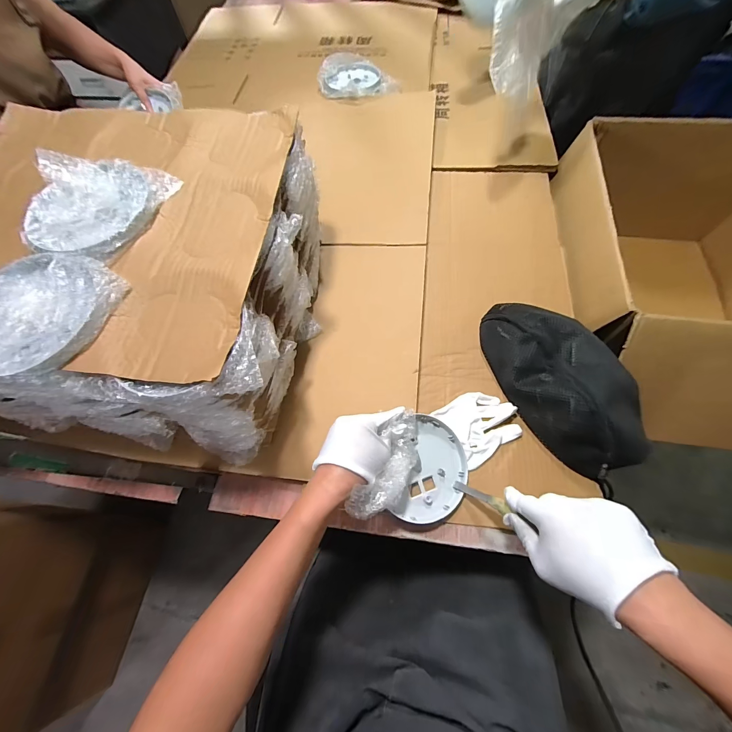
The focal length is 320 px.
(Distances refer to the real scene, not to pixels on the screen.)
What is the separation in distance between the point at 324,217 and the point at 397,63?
57.4cm

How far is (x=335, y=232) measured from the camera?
0.61m

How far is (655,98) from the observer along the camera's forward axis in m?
0.65

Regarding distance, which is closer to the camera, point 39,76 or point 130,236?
point 130,236

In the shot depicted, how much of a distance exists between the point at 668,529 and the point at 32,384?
144.6 cm

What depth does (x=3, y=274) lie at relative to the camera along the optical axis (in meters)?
0.33

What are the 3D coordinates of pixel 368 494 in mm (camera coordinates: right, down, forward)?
(2, 144, 360)

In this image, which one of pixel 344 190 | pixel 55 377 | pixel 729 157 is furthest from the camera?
pixel 729 157

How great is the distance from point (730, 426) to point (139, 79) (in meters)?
1.29

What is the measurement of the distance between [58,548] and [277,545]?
0.73 meters

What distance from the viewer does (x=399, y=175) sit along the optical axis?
65.2 centimetres

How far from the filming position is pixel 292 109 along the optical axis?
42.8cm

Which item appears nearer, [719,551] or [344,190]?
[344,190]

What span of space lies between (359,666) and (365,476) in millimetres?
256

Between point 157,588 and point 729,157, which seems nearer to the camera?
point 729,157

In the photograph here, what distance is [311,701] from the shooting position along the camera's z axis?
0.38 m

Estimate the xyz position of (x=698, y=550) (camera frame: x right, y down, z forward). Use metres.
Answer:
(0.957, 0.531, 0.922)

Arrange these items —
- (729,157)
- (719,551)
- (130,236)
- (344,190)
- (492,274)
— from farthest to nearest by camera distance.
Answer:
(719,551), (729,157), (344,190), (492,274), (130,236)

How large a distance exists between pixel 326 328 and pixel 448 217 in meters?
0.34

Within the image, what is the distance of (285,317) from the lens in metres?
0.44

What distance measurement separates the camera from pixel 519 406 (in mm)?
471

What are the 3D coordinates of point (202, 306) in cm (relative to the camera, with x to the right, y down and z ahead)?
(-16.7, -6.1, 32.6)

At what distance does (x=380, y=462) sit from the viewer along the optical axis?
1.258 feet
